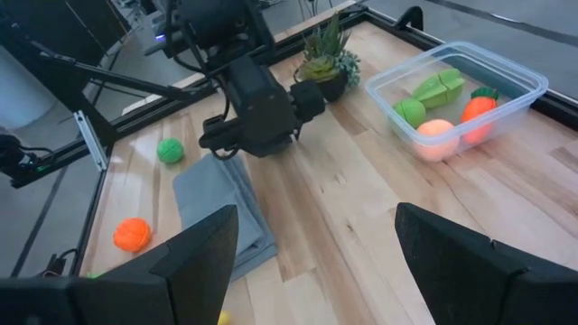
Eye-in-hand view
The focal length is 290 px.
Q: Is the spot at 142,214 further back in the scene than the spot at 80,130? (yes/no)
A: no
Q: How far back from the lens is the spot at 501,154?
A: 37.0 cm
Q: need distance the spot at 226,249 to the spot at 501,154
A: 40.3 cm
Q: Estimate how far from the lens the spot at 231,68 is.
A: 30.4 cm
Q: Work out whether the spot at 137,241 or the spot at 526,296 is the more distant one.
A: the spot at 137,241
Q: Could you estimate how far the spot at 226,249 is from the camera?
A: 9.0 cm
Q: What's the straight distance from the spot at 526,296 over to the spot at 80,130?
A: 83.5 cm
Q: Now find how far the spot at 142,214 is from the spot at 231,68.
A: 35.5 cm
